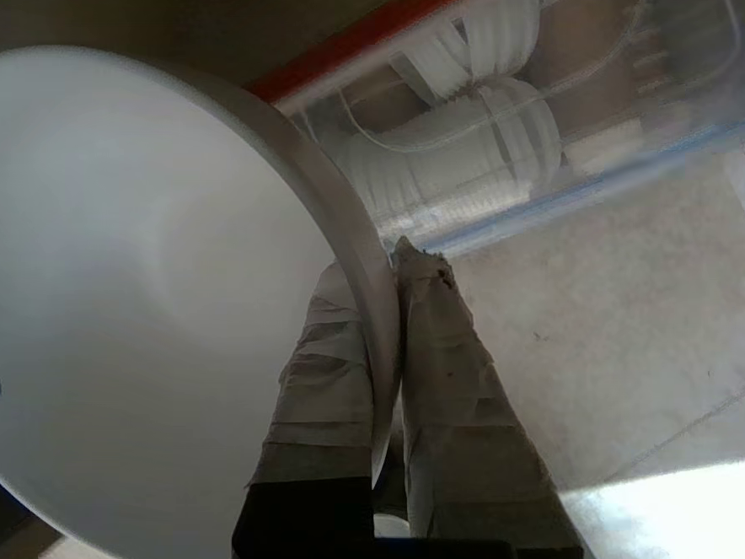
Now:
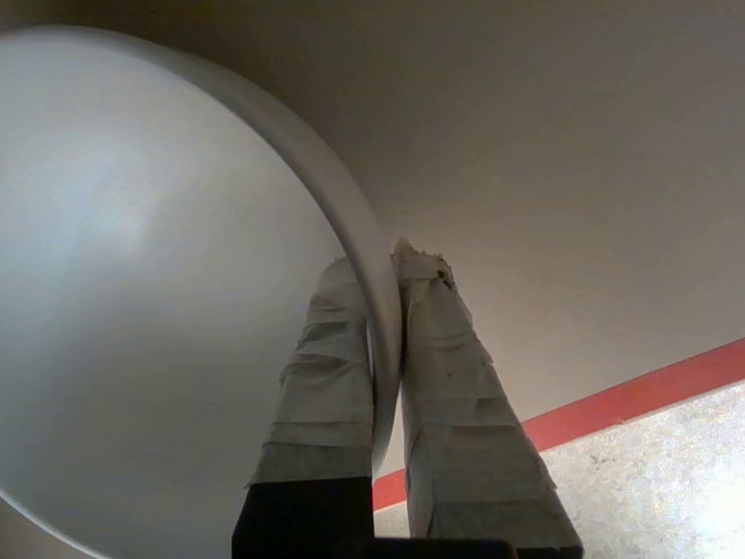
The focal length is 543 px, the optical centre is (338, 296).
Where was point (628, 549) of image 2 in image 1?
[557, 428]
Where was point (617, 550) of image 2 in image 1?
[546, 429]
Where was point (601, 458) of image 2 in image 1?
[544, 336]
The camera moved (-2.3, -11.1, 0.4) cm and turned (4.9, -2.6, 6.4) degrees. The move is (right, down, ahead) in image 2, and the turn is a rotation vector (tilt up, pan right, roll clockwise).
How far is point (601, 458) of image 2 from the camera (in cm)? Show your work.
Same point in image 1: (544, 336)
Lens distortion: small
Corrected for the turn = (544, 336) rotated by (-4.9, 2.6, -6.4) degrees = (580, 359)
Disparity in y = 359 - 458 = -99 px
Pixels from centre = 359 - 296 = 63 px
Depth = (focal length · move down - pixels from centre · move ahead) / disparity = (543 · (-11.1) - 63 · 0.4) / (-99) = (-6027.3 - 25.2) / (-99) = -6052.5 / (-99) = 61.1 cm
